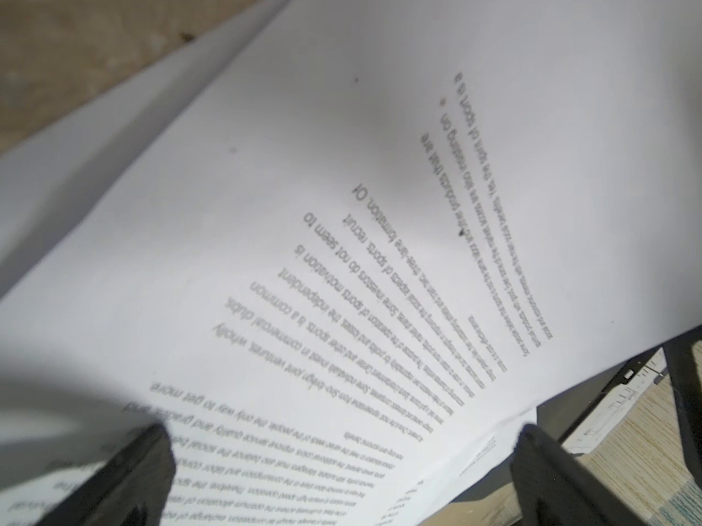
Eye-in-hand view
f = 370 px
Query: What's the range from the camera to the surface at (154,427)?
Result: 0.077 metres.
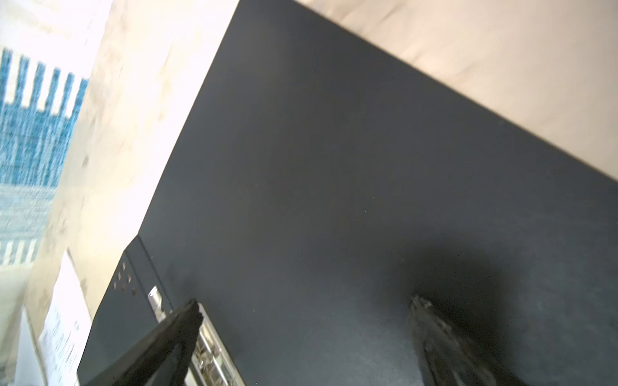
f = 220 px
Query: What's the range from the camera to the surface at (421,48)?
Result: 0.096 metres.
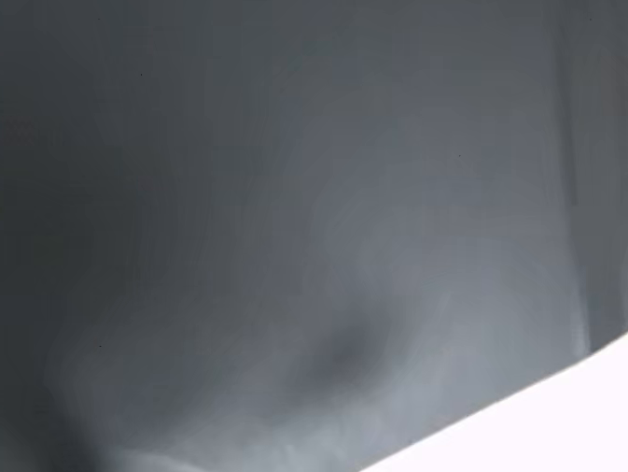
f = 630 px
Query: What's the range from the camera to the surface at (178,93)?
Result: 0.109 metres.
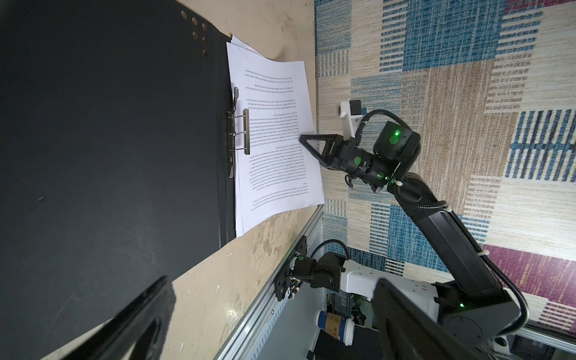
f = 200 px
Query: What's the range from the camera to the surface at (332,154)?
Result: 0.425 metres.
